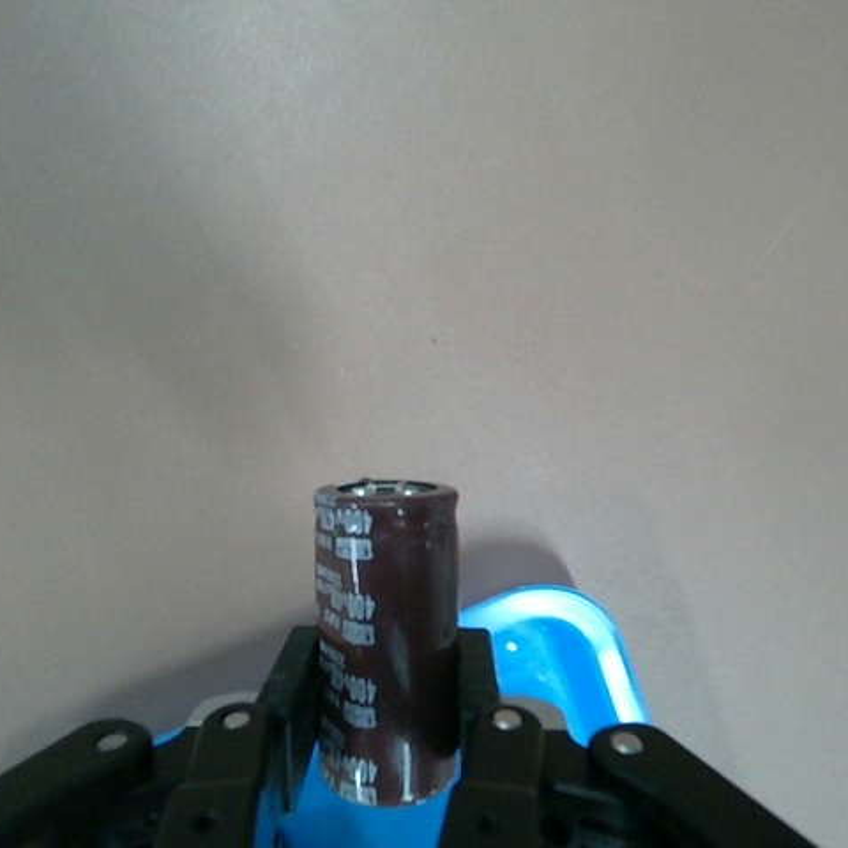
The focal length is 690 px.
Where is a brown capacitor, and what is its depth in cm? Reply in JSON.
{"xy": [384, 530], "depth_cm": 12.6}
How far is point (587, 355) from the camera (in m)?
0.290
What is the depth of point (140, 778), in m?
0.108
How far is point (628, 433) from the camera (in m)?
0.298
